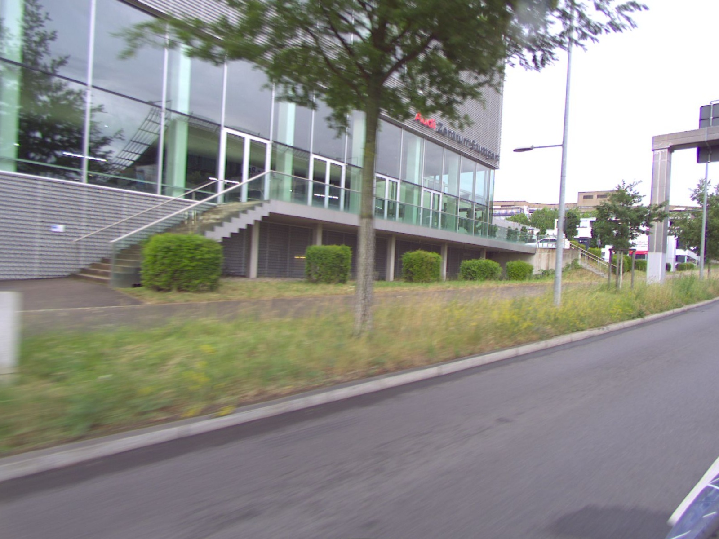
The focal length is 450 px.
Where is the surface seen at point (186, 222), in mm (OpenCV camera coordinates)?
(-6616, -1726, 17082)

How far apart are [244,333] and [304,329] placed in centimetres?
169

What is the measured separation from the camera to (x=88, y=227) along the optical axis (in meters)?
15.1

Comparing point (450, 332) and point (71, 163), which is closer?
point (450, 332)

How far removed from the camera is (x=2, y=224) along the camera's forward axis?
1347cm

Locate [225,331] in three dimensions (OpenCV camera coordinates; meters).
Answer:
(-2.03, 0.90, 6.82)

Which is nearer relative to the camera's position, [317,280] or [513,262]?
[317,280]

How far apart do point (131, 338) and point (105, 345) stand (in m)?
0.33

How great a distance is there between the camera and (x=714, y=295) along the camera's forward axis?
20.3m

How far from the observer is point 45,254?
14.3 metres

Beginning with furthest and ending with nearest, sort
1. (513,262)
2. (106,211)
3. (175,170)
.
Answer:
(513,262), (175,170), (106,211)

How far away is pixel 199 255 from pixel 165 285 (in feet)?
3.71

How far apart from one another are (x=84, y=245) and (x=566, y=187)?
15.4 m

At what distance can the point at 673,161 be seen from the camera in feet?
68.1

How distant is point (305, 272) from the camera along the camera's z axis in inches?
659

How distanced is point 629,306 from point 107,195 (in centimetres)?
1703

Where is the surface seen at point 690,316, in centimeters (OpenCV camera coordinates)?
(1014, 140, 1357)

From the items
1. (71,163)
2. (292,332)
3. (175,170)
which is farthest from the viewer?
(71,163)

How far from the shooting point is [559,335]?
896cm

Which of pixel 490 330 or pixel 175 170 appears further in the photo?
pixel 175 170

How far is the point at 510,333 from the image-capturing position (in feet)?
26.5

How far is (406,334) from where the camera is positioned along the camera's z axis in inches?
317

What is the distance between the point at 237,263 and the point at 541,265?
84.7 ft
